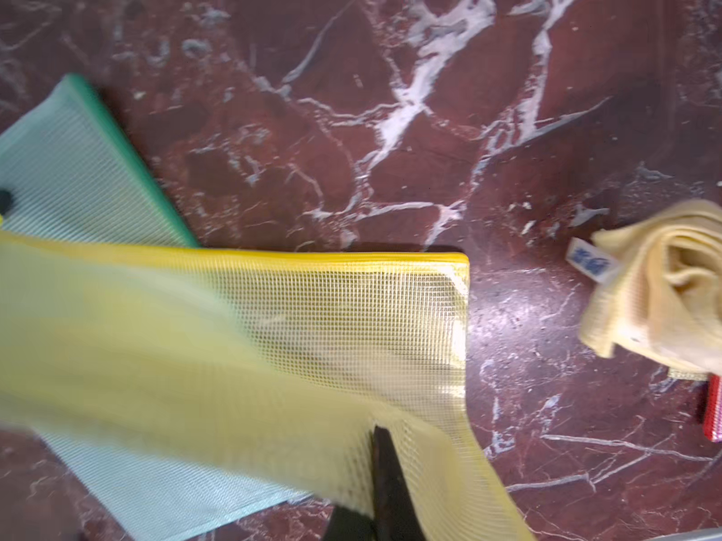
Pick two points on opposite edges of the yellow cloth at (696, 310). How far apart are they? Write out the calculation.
Actual span ≈ 7.3 cm
Endpoints: (689, 371), (711, 202)
Apparent span = √((711 - 689)² + (371 - 202)²) = 170 px
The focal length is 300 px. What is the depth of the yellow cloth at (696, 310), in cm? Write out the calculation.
Distance from the camera = focal length · actual span / apparent span = 300 · 7.3 / 170 = 12.9 cm
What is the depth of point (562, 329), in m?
0.228
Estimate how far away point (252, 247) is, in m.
0.222
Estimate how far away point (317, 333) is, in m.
0.228
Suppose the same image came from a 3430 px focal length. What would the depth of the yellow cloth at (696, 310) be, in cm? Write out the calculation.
Distance from the camera = focal length · actual span / apparent span = 3430 · 7.3 / 170 = 147.3 cm
